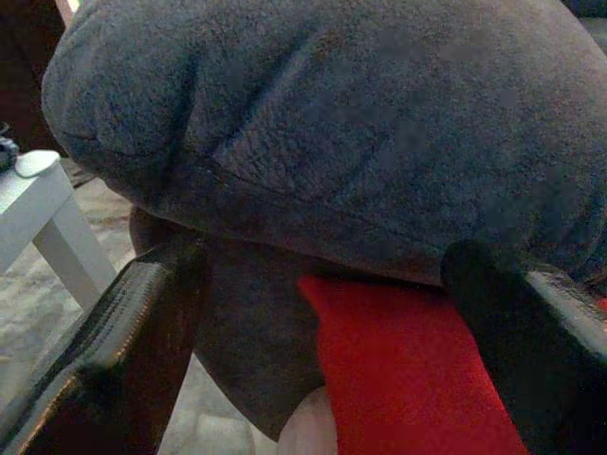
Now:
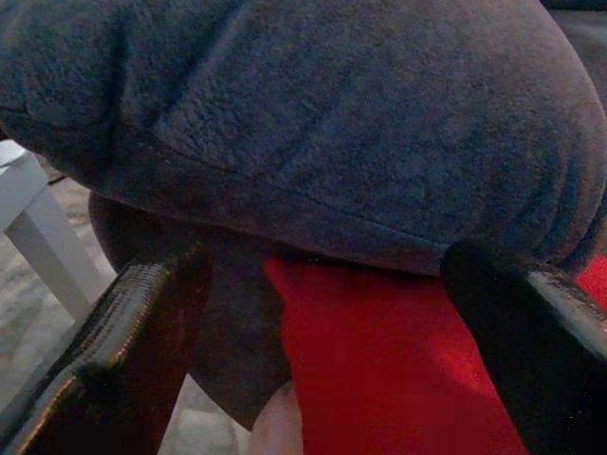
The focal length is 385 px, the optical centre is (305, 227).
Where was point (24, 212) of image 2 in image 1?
[50, 221]
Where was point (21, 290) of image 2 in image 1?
[42, 295]
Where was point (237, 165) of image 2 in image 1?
[296, 189]
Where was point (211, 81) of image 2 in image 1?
[276, 110]
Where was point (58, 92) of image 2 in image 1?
[128, 122]
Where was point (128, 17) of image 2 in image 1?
[200, 52]
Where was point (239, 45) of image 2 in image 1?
[304, 77]
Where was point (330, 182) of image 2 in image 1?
[384, 205]
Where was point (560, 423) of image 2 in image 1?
on the gripper
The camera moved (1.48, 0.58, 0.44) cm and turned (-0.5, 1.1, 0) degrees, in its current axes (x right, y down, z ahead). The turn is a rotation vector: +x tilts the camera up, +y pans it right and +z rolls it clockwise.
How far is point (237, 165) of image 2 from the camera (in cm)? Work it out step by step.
In image 1: (296, 189)
Lens distortion: small
With the camera's turn undone = (296, 189) rotated by (0.5, -1.1, 0) degrees = (289, 186)
Disparity in x = 289 − 237 = 52 px
Pixels from centre = 289 − 305 = -16 px
Depth = (focal length × move right − pixels from centre × move ahead) ÷ disparity = (385 × 1.48 − (-16) × 0.44) ÷ 52 = (569.8 − (-7.04)) ÷ 52 = 576.84 ÷ 52 = 11.1 cm
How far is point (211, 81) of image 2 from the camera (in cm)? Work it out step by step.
In image 1: (276, 110)
Lens distortion: small
With the camera's turn undone = (276, 110) rotated by (0.5, -1.1, 0) degrees = (268, 106)
Disparity in x = 268 − 211 = 57 px
Pixels from centre = 268 − 305 = -37 px
Depth = (focal length × move right − pixels from centre × move ahead) ÷ disparity = (385 × 1.48 − (-37) × 0.44) ÷ 57 = (569.8 − (-16.28)) ÷ 57 = 586.08 ÷ 57 = 10.3 cm
